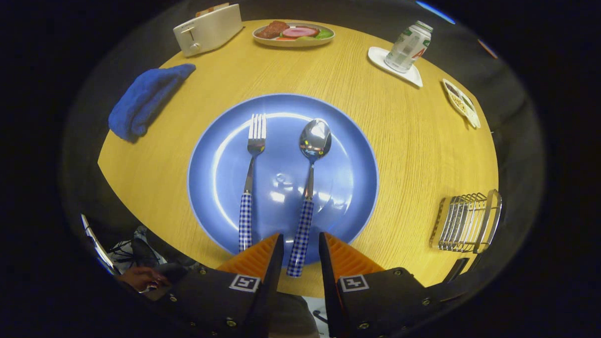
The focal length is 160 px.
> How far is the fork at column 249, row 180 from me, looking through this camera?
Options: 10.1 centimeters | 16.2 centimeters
16.2 centimeters
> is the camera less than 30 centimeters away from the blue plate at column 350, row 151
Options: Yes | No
Yes
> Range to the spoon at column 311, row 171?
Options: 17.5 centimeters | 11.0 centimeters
17.5 centimeters
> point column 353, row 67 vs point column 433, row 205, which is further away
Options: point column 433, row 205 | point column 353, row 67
point column 353, row 67
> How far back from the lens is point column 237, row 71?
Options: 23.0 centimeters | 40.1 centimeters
23.0 centimeters
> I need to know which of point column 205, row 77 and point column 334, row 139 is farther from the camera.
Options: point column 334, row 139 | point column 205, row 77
point column 205, row 77
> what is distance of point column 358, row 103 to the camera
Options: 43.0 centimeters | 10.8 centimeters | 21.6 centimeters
21.6 centimeters
